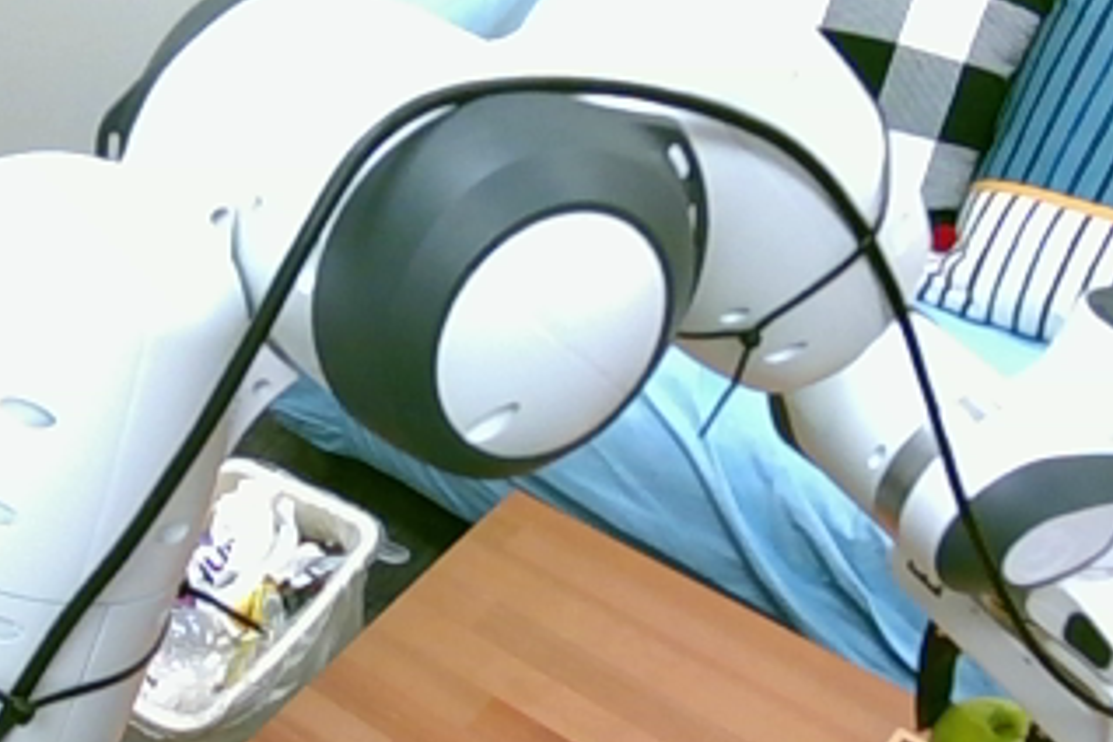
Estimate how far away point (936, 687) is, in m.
0.898
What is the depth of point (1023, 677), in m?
0.805
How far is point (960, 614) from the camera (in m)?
0.843
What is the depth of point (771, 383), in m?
0.527
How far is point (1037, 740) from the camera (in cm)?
81.9
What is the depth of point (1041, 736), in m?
0.816
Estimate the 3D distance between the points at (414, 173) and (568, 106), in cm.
5.8
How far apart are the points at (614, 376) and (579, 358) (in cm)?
2.1
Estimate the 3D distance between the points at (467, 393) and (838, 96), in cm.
19.3
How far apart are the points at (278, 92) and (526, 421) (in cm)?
12.2
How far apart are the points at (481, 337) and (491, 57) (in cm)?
10.0
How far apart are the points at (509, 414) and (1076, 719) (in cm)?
54.5
